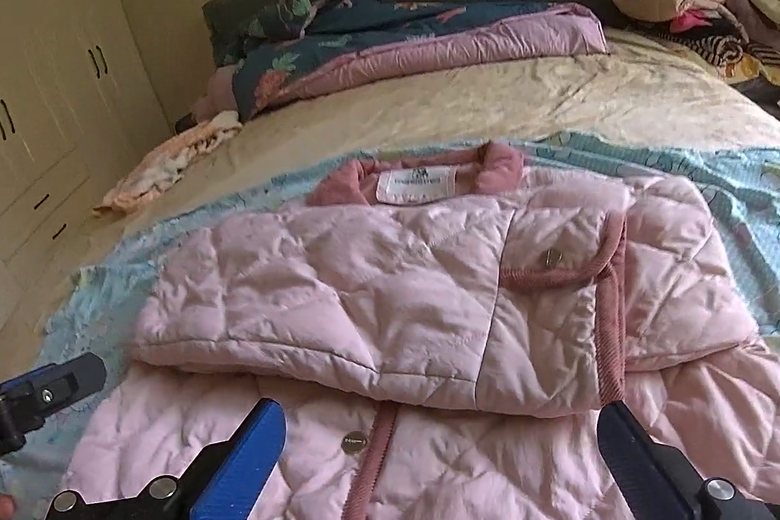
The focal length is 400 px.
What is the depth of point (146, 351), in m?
0.272
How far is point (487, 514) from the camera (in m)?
0.166
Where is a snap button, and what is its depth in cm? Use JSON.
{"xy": [355, 442], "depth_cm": 21.4}
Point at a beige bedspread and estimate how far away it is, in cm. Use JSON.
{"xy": [640, 95], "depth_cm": 63.6}
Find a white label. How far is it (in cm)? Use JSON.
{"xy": [410, 186], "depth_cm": 43.1}
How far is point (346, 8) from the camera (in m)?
1.176
